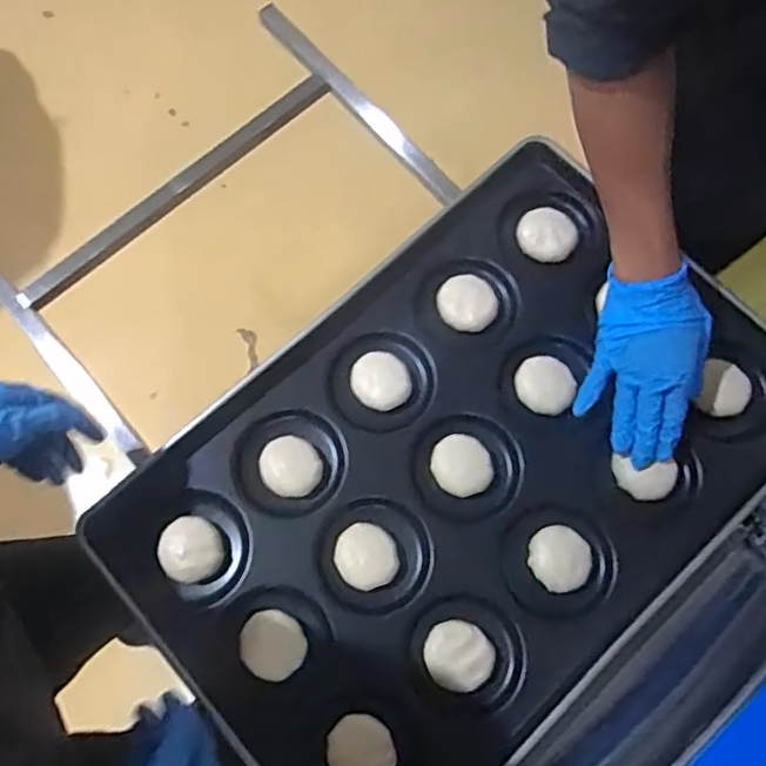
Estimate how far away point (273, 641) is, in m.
0.59
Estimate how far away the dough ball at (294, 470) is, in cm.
65.4
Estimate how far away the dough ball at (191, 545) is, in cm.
63.6
